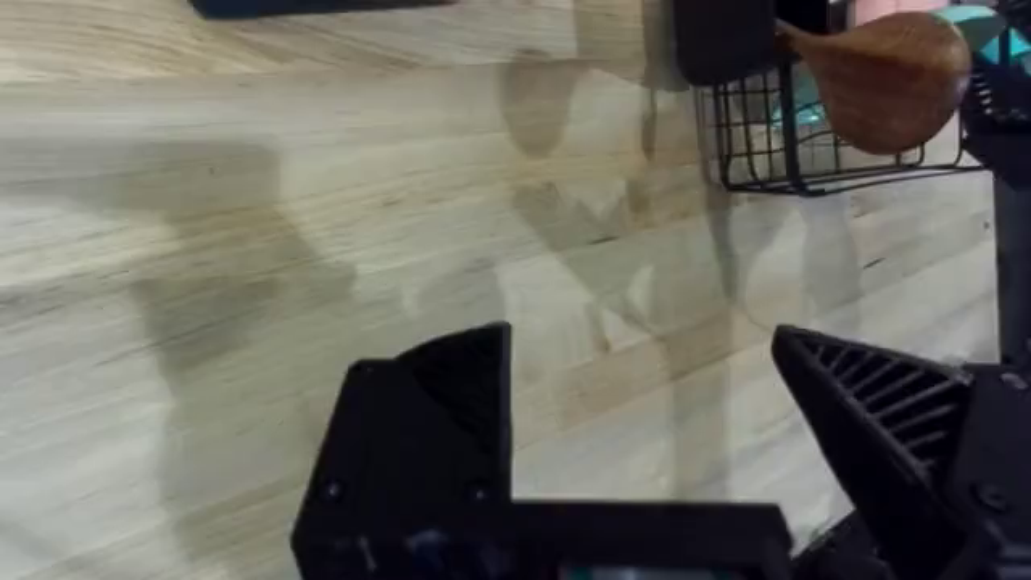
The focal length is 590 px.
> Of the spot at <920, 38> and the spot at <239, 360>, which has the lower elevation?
spot at <239, 360>
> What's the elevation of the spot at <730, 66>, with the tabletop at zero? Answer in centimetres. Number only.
7.7
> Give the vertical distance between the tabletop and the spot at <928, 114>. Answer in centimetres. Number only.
21.9
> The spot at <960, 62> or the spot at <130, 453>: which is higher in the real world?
spot at <960, 62>
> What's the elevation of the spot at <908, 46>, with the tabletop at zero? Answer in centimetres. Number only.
21.8
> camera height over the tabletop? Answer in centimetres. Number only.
36.2
